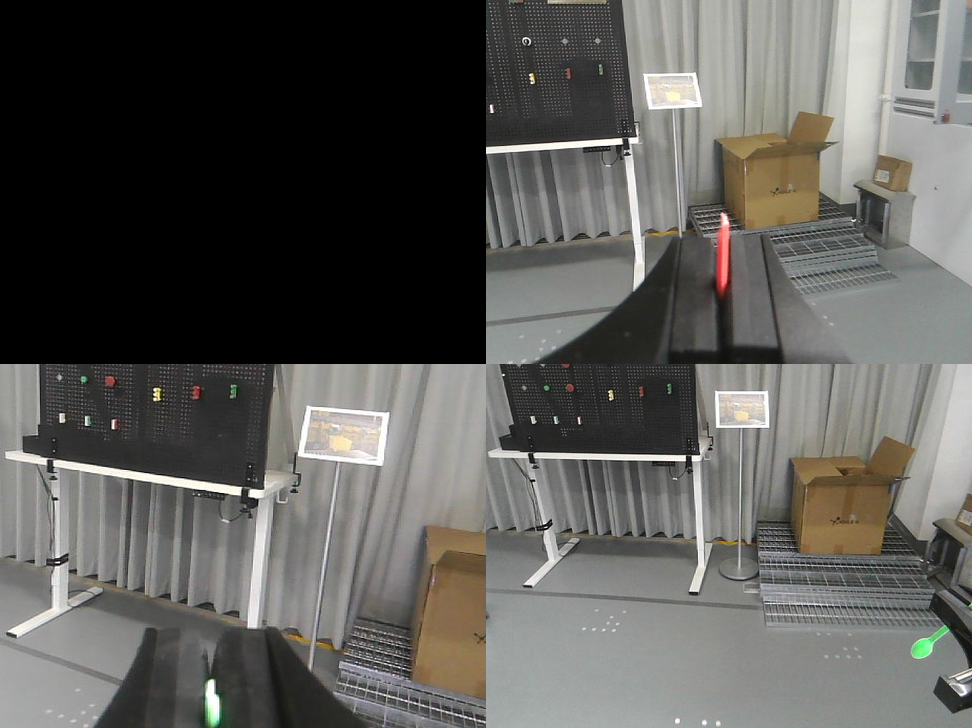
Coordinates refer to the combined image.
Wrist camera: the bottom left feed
Of the point at (92, 638) and the green spoon at pixel (212, 703), the more distant from the viewpoint is the point at (92, 638).
The point at (377, 699) lies at roughly 1.87 metres from the camera.
The camera sees the point at (175, 595) at a depth of 2.77 metres.
The depth of the point at (89, 517) exceeds that of the point at (24, 679) by 0.89 metres.
Of the point at (183, 682) and the point at (346, 518), the more distant from the viewpoint is the point at (346, 518).
Taking depth into account, the point at (377, 699) and the point at (24, 679) are 1.32 metres apart.
